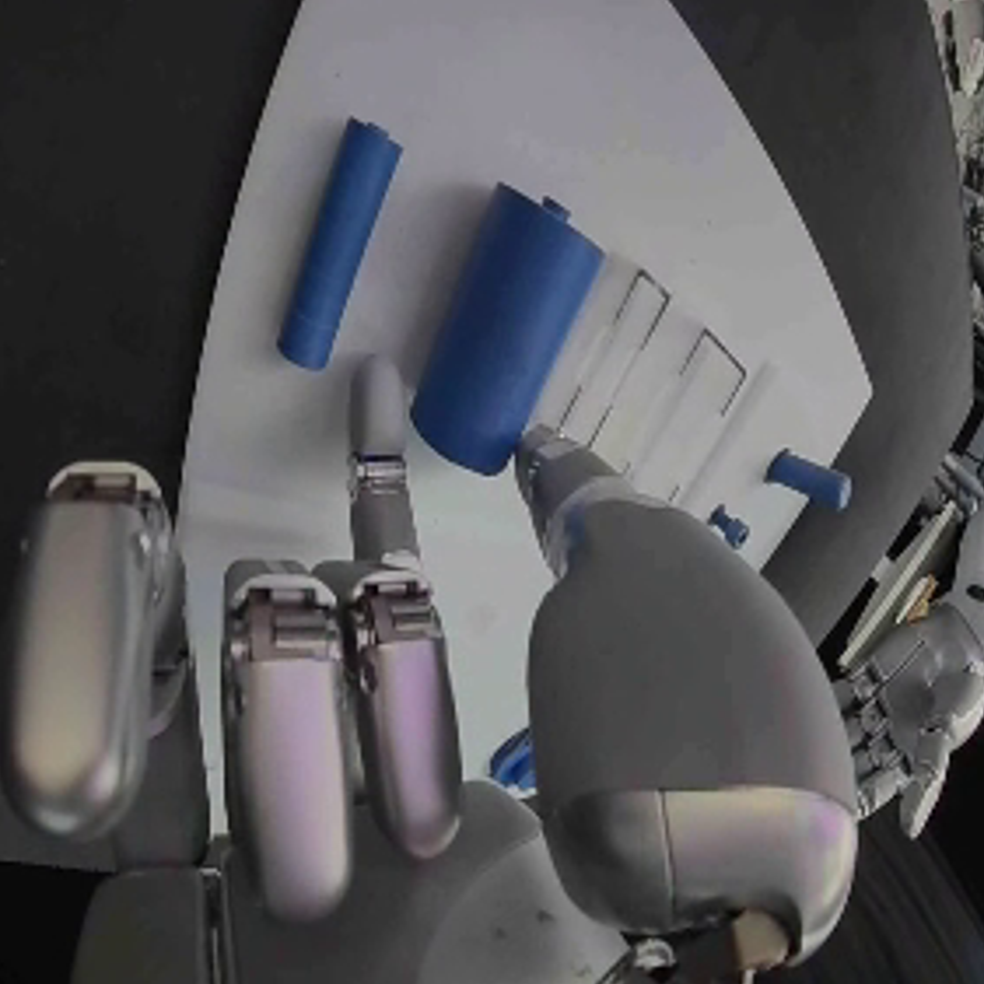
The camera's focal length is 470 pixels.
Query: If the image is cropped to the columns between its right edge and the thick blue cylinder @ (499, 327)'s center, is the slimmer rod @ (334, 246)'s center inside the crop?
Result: no
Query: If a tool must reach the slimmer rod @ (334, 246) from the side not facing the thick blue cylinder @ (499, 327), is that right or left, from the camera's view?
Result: left
